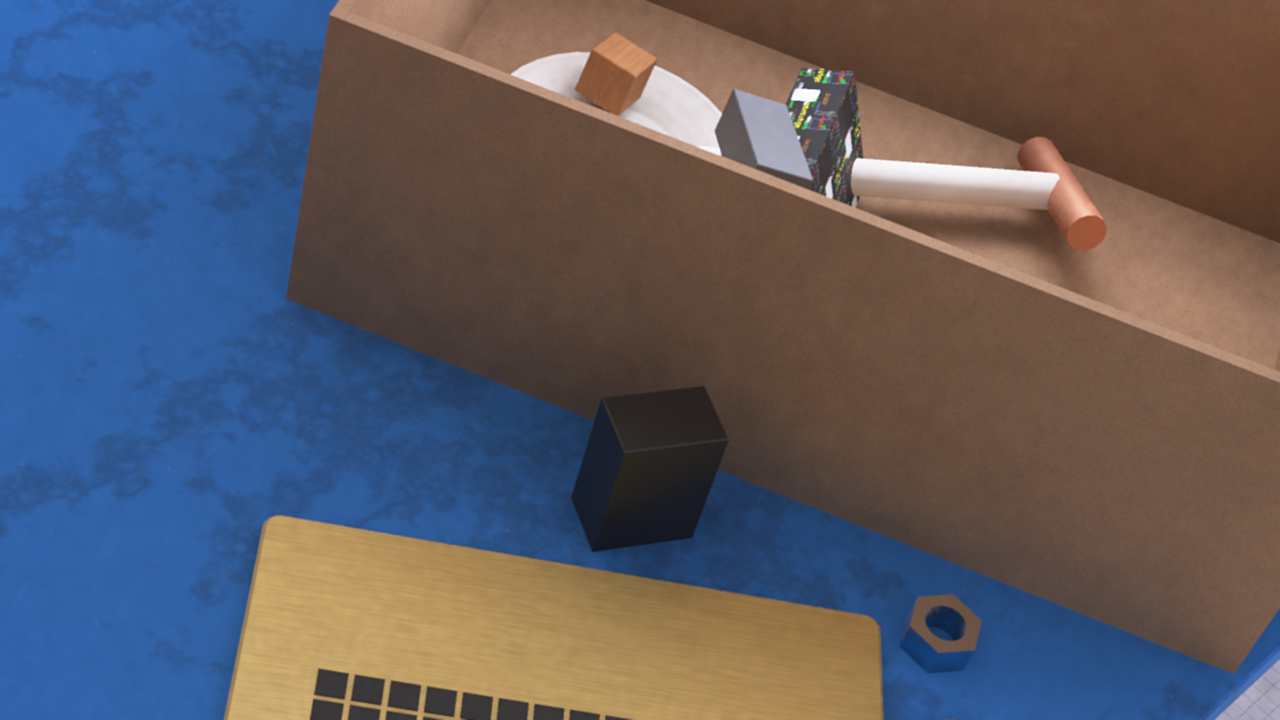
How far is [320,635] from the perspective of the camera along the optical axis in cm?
122.1

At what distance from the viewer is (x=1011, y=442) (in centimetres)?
128.8

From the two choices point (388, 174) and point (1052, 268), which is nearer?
point (388, 174)

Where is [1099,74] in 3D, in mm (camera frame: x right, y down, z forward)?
(312, -194, 1581)

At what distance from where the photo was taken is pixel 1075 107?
63.18 inches

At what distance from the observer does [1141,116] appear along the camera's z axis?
159.3 centimetres

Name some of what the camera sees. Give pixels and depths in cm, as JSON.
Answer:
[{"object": "block", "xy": [615, 74], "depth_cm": 152.6}]

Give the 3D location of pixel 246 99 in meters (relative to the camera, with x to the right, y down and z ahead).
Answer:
(-0.254, -0.168, 1.503)

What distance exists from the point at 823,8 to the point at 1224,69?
0.900 feet

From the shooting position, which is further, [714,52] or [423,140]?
[714,52]

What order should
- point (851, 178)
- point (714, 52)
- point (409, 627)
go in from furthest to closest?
point (714, 52), point (851, 178), point (409, 627)

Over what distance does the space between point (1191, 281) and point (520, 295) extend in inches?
19.97

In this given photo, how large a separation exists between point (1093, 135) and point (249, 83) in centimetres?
57.8

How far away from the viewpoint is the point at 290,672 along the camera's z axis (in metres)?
1.20

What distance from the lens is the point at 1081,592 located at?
134.9 cm

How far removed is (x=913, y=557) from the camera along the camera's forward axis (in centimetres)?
136.2

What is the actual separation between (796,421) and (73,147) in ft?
1.58

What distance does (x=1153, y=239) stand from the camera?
1.60 metres
